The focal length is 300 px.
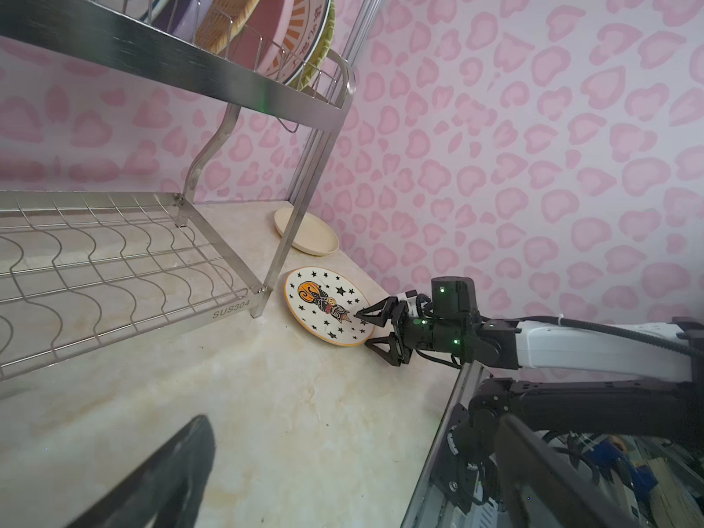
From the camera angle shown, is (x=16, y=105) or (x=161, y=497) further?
(x=16, y=105)

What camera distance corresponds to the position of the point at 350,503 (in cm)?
38.7

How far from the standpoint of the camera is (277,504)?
0.347 m

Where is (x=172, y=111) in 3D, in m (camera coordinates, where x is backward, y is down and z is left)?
(-0.585, -0.283, 0.356)

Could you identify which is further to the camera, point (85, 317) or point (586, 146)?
point (586, 146)

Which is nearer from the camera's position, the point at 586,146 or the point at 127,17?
the point at 127,17

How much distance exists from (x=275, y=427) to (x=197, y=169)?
1.481 ft

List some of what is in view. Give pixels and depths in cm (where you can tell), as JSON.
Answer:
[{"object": "plain cream plate", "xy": [306, 229]}, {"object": "dish rack", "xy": [122, 55], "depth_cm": 18.8}, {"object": "star-patterned plate", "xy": [324, 303], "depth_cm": 65.8}]

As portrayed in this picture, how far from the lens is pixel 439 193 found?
0.802 meters

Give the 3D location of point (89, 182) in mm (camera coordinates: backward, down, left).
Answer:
(-547, -142, 487)

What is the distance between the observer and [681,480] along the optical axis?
2.239ft

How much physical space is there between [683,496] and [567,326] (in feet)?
2.102

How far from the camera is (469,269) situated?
0.797m

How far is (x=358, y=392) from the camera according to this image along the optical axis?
1.740 feet

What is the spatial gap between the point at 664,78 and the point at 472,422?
70.0 cm

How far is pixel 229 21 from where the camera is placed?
0.255 m

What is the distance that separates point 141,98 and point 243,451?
0.581 metres

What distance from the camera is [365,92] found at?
0.850 m
